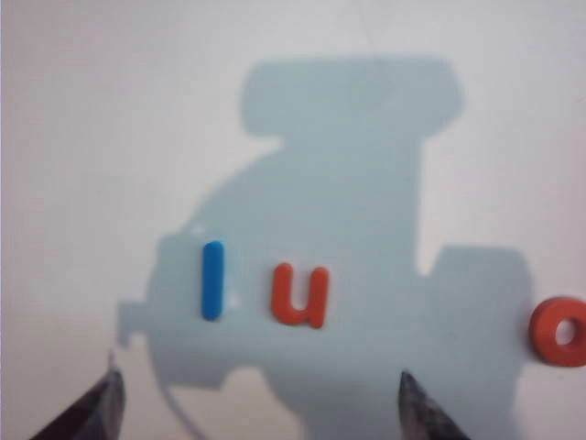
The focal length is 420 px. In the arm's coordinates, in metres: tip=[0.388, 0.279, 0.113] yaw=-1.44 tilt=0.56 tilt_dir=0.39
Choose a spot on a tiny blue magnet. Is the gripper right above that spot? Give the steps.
Tiny blue magnet: pixel (212, 270)
Where the gripper would land: (306, 311)
Offset right in the image ~ -0.038 m
Offset up in the image ~ 0.015 m
Image right, in the arm's axes = (cos(yaw), sin(yaw)) = (cos(-1.44), sin(-1.44)) = (0.130, -0.991)
Image up, in the arm's axes = (-sin(yaw), cos(yaw)) = (0.991, 0.130)
Move = offset right * image right + offset up * image up = -0.038 * (0.130, -0.991) + 0.015 * (0.991, 0.130) = (0.010, 0.040) m
Target = tip + move = (0.388, 0.279) + (0.010, 0.040) = (0.398, 0.319) m
Length of the move = sqrt(0.010**2 + 0.040**2) = 0.041 m
Lined up (within 0.02 m)? 0.041 >= 0.02, so no
